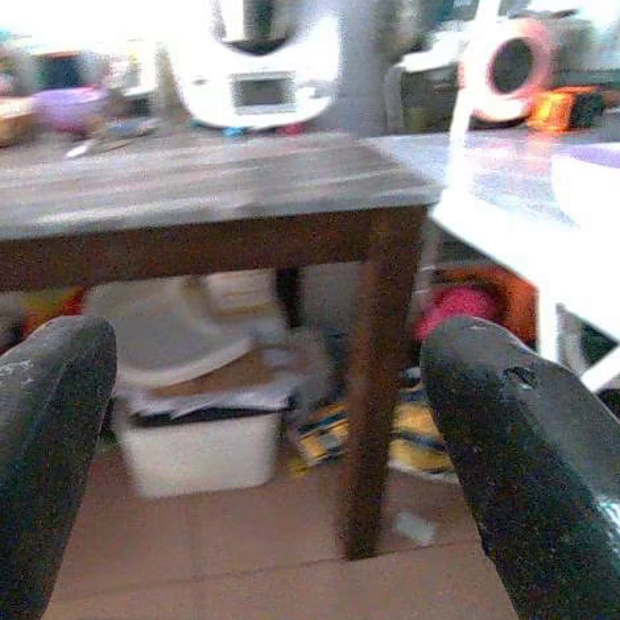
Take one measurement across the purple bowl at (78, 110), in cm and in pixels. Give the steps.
Actual span ≈ 11.5 cm
Edges: (36, 110), (102, 110)
Span in the image = 102 - 36 = 66 px
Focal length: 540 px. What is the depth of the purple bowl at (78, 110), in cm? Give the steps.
Distance from the camera = focal length × actual span / span in the image = 540 × 11.5 / 66 = 94.1 cm
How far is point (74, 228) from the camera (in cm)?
56.4
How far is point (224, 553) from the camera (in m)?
1.000
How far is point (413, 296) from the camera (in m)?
0.693
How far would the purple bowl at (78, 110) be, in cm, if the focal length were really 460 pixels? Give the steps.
Distance from the camera = focal length × actual span / span in the image = 460 × 11.5 / 66 = 80.2 cm
